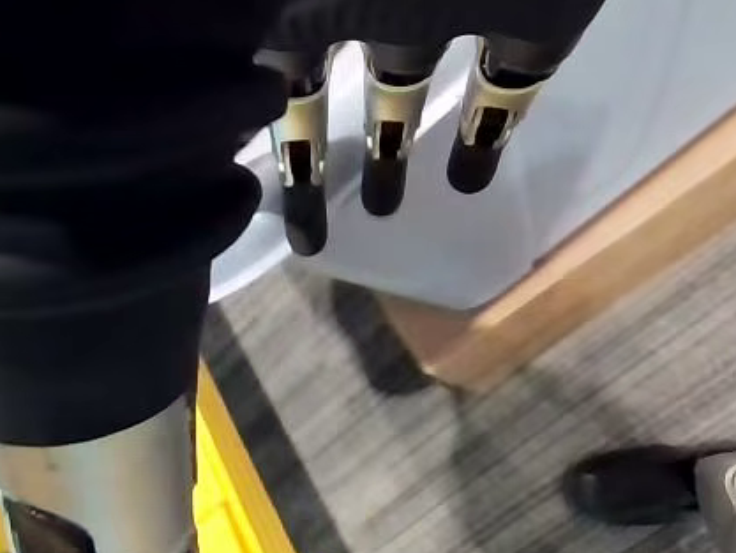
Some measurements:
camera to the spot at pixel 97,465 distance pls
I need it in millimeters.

67 millimeters.

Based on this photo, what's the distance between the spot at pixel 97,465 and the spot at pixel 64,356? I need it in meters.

0.019 meters.

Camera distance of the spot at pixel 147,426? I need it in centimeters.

6.8 centimeters.

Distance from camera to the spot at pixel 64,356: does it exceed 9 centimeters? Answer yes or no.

No.

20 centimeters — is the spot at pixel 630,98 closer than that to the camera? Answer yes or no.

No.

